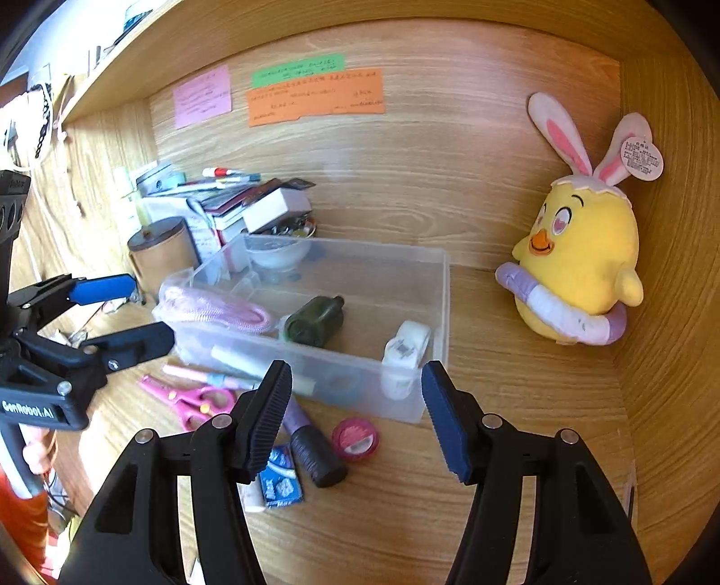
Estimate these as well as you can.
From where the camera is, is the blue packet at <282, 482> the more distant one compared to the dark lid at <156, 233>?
No
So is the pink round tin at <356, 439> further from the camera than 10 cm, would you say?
Yes
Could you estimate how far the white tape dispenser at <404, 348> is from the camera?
20.2 cm
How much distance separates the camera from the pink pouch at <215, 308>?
20.7 cm
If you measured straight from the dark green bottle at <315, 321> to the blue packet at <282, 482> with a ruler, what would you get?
13.7 cm
